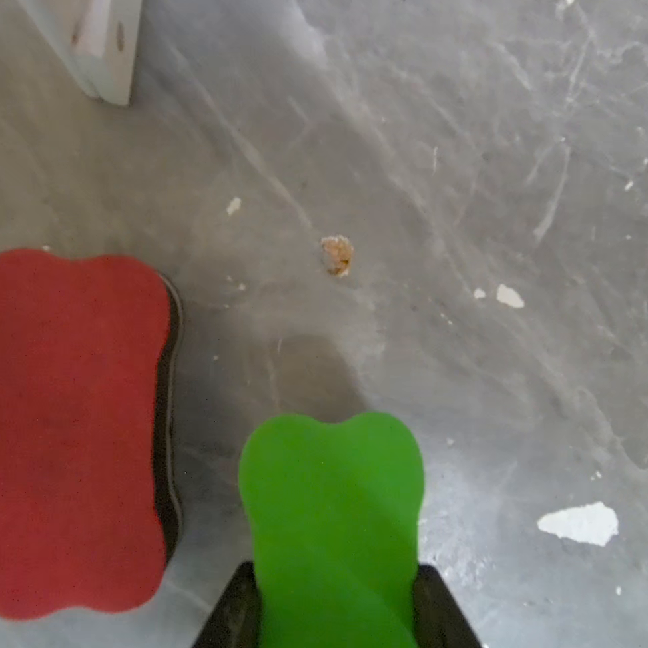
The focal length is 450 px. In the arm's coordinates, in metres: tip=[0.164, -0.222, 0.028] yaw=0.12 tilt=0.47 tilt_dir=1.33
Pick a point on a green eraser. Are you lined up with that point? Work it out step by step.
Green eraser: at (333, 503)
Spot straight below the gripper: (329, 588)
Error right in the picture ≈ 0.000 m
Error up in the picture ≈ 0.021 m
Picture right, in the arm's axes = (cos(yaw), sin(yaw)) = (cos(0.12), sin(0.12)) = (0.993, 0.120)
Picture up, in the arm's axes = (-sin(yaw), cos(yaw)) = (-0.120, 0.993)
Move = error right * picture right + error up * picture up = 0.000 * (0.993, 0.120) + 0.021 * (-0.120, 0.993) = (-0.003, 0.021) m
New position = tip + move = (0.164, -0.222) + (-0.003, 0.021) = (0.161, -0.201) m
Length of the move = sqrt((-0.003)^2 + 0.021^2) = 0.021 m
Lined up (within 0.02 m)? 0.021 >= 0.02, so no
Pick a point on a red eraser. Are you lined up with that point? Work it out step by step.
Red eraser: at (70, 434)
Spot straight below the gripper: (329, 588)
Error right in the picture ≈ -0.053 m
Error up in the picture ≈ 0.032 m
Picture right, in the arm's axes = (cos(yaw), sin(yaw)) = (cos(0.12), sin(0.12)) = (0.993, 0.120)
Picture up, in the arm's axes = (-sin(yaw), cos(yaw)) = (-0.120, 0.993)
Move = error right * picture right + error up * picture up = -0.053 * (0.993, 0.120) + 0.032 * (-0.120, 0.993) = (-0.056, 0.025) m
New position = tip + move = (0.164, -0.222) + (-0.056, 0.025) = (0.108, -0.197) m
Length of the move = sqrt((-0.056)^2 + 0.025^2) = 0.061 m
Lined up (within 0.02 m)? 0.061 >= 0.02, so no
